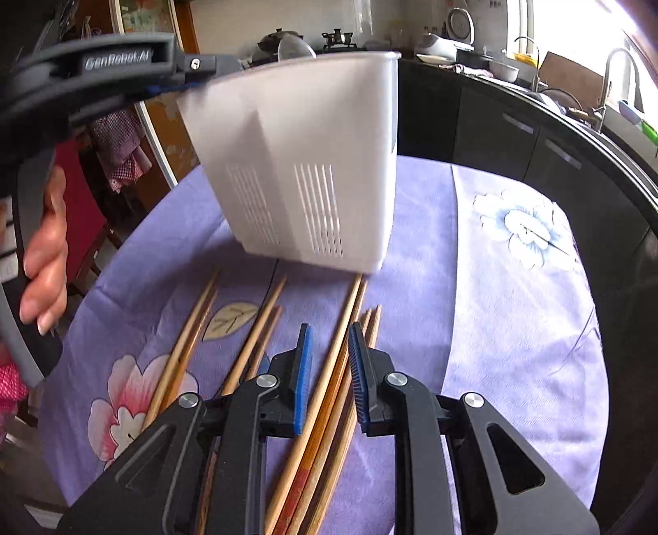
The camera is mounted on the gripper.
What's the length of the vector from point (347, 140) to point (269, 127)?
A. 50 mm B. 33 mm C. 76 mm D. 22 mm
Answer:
A. 50 mm
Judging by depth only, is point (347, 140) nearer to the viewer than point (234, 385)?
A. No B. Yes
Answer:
B. Yes
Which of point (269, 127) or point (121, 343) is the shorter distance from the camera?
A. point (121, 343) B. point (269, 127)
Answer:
B. point (269, 127)
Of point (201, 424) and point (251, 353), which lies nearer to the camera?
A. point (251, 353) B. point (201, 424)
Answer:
B. point (201, 424)
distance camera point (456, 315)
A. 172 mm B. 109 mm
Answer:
A. 172 mm
